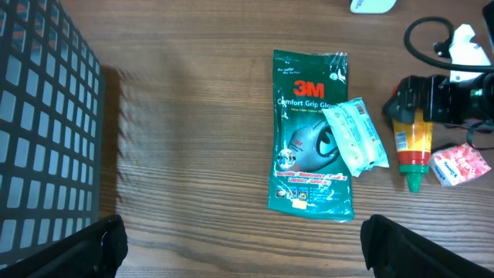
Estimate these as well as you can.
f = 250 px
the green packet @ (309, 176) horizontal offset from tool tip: Right: 11 centimetres
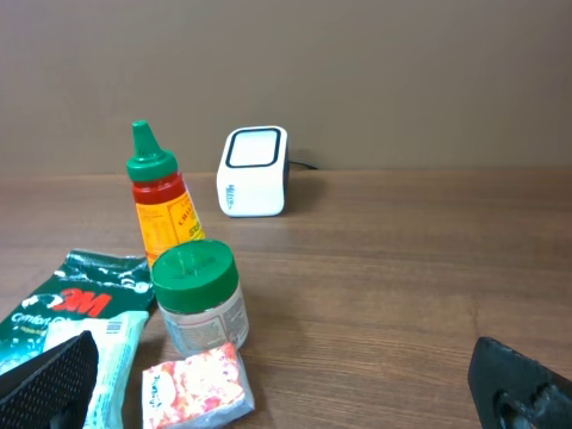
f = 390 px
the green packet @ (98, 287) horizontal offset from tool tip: Left: 20 centimetres
